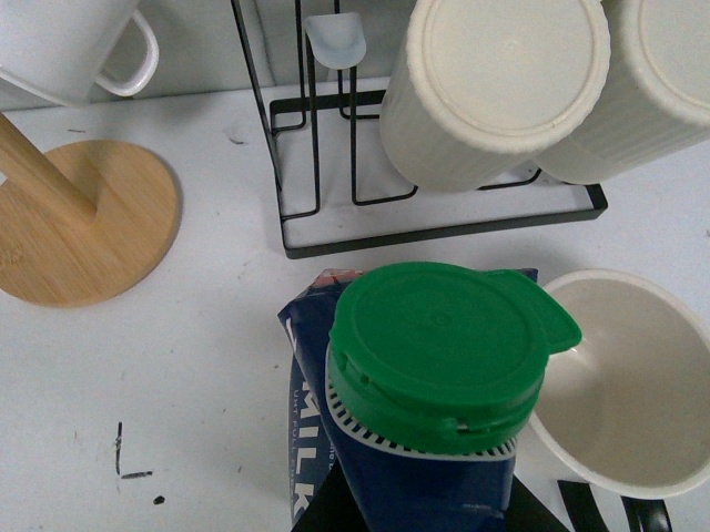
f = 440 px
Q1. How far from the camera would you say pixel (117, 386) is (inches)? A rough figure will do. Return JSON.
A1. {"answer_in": 10}

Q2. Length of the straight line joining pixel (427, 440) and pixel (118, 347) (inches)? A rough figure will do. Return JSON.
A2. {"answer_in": 10}

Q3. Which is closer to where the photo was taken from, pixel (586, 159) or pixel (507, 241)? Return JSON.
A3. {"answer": "pixel (586, 159)"}

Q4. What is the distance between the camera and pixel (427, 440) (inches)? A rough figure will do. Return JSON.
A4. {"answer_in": 2}

